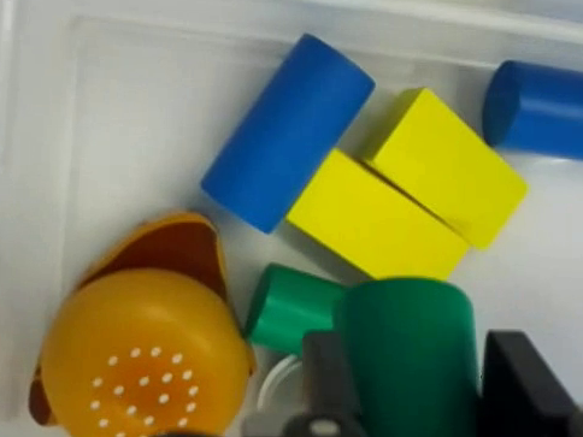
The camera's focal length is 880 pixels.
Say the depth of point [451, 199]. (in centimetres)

30.8

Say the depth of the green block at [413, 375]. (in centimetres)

15.7

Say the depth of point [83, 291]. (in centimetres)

28.9

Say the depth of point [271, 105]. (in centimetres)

28.3

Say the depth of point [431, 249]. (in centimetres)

30.7

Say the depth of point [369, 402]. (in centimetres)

15.5

